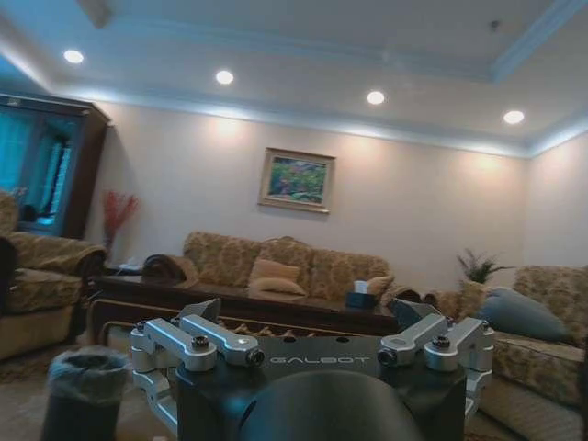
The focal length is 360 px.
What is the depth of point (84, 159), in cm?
379.4
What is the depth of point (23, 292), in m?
1.81
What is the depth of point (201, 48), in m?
3.38
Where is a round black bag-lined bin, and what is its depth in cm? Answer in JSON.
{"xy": [81, 398], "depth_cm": 112.8}
